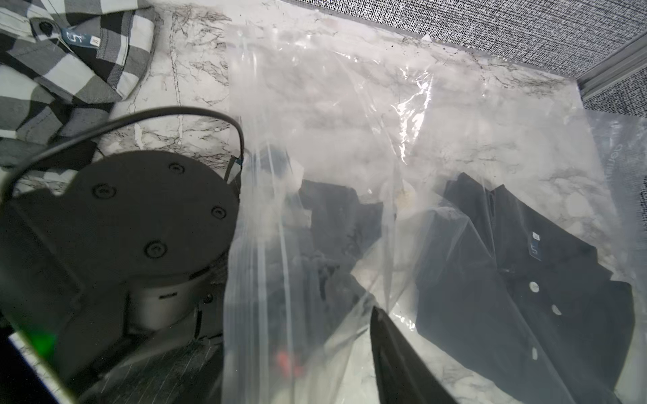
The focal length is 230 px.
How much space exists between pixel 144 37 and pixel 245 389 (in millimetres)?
409

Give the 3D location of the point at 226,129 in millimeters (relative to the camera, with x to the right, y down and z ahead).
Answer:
(-121, -86, 311)

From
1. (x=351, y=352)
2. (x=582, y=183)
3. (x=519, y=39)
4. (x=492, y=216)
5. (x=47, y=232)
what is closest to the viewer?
(x=47, y=232)

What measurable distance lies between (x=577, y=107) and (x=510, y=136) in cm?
19.5

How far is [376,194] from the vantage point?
1.035 ft

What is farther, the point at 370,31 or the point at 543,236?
the point at 370,31

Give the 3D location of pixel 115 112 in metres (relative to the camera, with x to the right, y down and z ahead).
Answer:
(-0.256, -0.100, 0.290)

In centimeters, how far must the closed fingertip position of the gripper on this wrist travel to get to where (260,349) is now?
2.4

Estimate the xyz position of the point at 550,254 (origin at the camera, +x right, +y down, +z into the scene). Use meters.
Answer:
(0.338, 0.079, 0.325)

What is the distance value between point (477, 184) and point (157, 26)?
535mm

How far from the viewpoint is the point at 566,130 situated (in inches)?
16.32

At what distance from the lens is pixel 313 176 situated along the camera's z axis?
0.31 meters

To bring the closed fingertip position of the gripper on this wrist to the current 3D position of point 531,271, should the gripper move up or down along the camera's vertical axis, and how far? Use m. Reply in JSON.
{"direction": "down", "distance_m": 0.046}

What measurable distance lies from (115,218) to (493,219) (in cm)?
41.6

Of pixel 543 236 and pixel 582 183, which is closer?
pixel 543 236

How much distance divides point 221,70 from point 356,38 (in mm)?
240

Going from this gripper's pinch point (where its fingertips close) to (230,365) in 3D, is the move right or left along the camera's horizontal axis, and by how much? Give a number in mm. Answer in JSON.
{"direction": "left", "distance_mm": 25}

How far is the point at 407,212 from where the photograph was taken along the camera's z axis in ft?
1.03

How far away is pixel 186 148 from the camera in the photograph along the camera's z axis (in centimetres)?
29.3

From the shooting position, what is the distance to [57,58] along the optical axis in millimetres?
265

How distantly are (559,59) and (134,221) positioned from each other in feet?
2.37

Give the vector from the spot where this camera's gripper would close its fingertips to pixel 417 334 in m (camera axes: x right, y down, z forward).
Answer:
(0.120, 0.103, 0.173)

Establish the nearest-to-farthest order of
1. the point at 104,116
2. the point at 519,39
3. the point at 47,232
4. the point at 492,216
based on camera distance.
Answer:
the point at 47,232 → the point at 104,116 → the point at 492,216 → the point at 519,39

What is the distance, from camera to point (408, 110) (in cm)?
37.1

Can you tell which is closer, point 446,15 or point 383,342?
point 383,342

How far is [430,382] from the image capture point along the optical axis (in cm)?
6.1

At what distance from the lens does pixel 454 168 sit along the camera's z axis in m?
0.35
